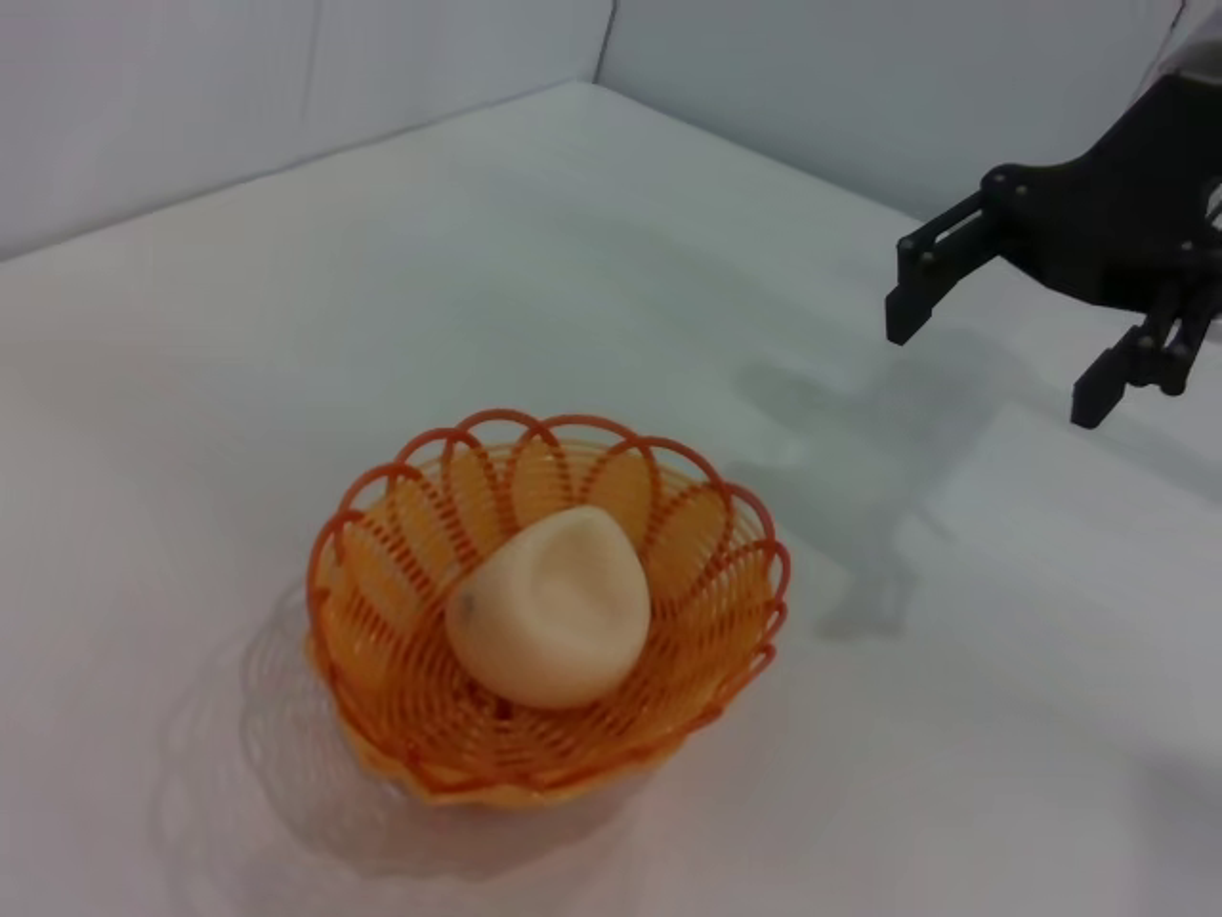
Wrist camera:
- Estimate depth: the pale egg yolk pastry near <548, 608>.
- about 0.335 meters
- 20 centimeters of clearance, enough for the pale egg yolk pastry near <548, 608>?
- yes
